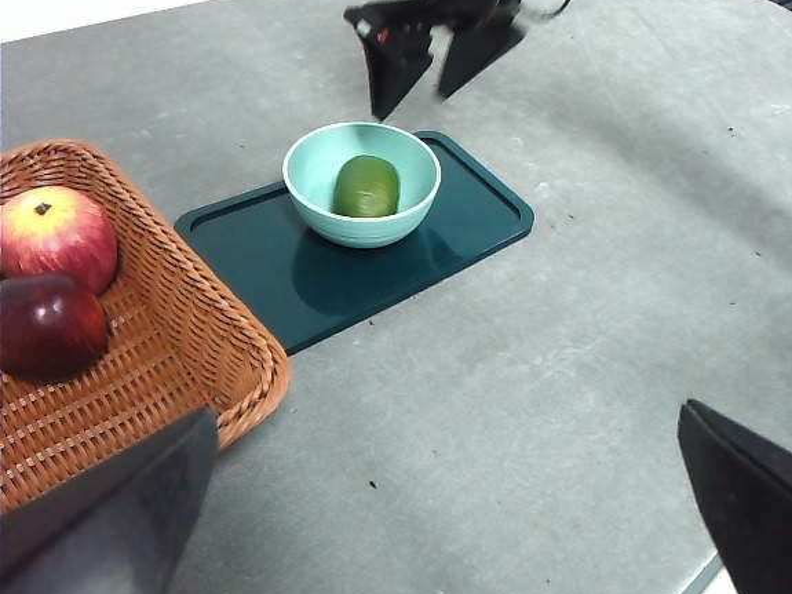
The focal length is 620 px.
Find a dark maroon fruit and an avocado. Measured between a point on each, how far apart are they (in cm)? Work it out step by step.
Dark maroon fruit: pixel (48, 327), depth ~ 35.6 cm
Avocado: pixel (367, 186), depth ~ 48.8 cm
Difference across the image ~ 18.9 cm
Depth difference = 48.8 - 35.6 = 13.2 cm
Distance = sqrt(difference across the image**2 + depth difference**2) = sqrt(18.9**2 + 13.2**2) = 23.1 cm
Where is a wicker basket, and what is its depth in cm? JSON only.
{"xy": [165, 339], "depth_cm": 41.7}
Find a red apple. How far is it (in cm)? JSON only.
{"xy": [55, 234], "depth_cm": 38.8}
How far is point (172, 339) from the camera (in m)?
0.412
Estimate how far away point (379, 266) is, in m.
0.490
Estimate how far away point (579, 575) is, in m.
0.350
